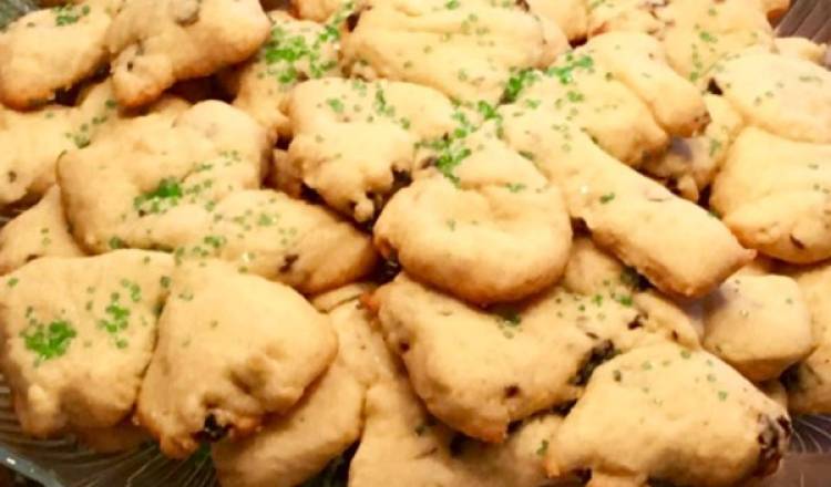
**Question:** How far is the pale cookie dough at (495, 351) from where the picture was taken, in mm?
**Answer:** Approx. 346 mm

